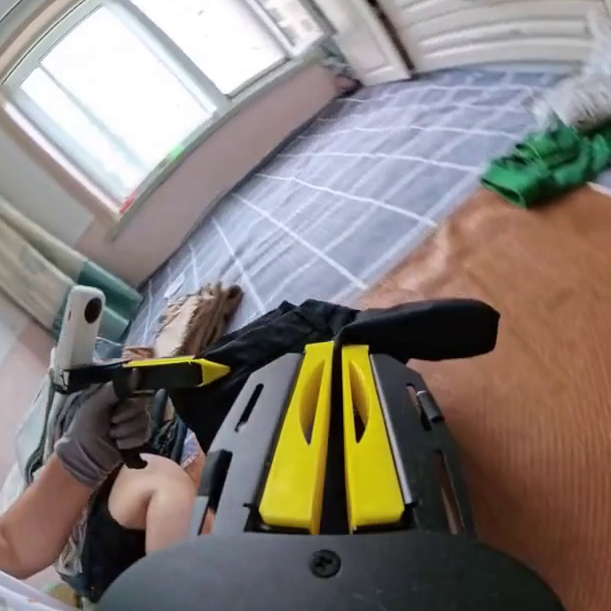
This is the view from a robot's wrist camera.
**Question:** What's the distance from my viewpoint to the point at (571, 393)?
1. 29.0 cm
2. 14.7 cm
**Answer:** 1.

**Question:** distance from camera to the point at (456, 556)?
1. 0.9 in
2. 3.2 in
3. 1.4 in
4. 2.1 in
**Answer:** 3.

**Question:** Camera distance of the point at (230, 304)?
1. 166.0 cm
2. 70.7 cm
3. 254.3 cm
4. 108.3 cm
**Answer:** 4.

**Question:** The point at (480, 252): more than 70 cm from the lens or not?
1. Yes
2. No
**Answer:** 2.

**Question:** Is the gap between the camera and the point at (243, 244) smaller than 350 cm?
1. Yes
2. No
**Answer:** 1.

